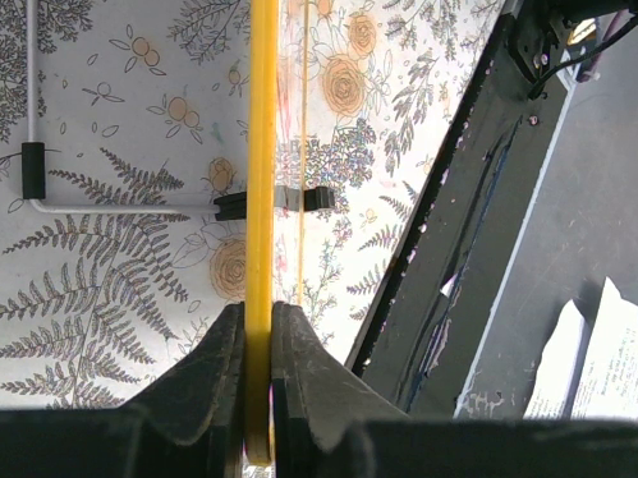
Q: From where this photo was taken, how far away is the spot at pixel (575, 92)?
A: That's 0.594 metres.
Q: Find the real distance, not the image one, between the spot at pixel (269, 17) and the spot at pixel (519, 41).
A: Around 0.463 metres, point to point.
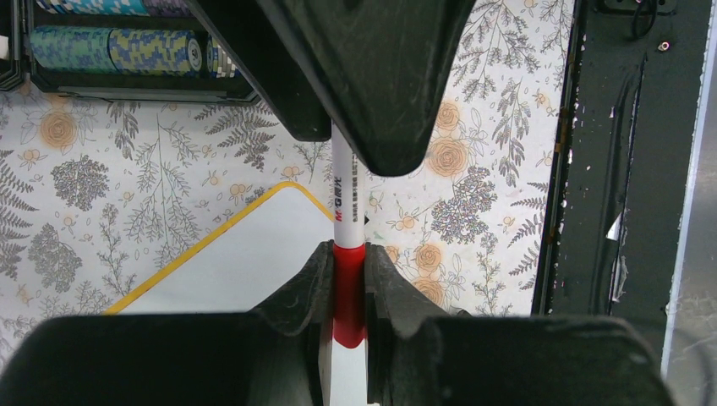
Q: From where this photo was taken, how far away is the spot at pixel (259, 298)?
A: That's 0.272 metres.
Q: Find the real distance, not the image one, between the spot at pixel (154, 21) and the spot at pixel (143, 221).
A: Around 0.199 metres, point to point.
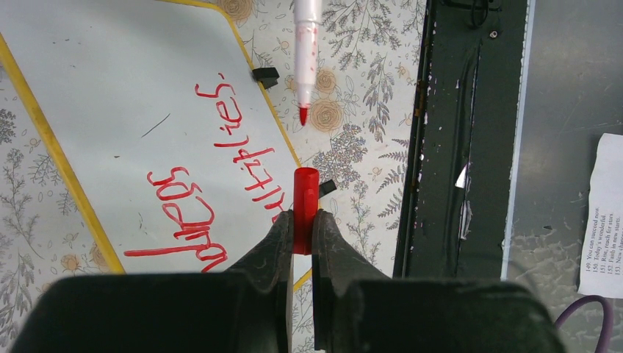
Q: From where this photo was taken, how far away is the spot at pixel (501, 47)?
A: That's 0.397 metres.
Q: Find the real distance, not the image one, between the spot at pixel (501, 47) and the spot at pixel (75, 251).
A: Around 0.577 metres, point to point.
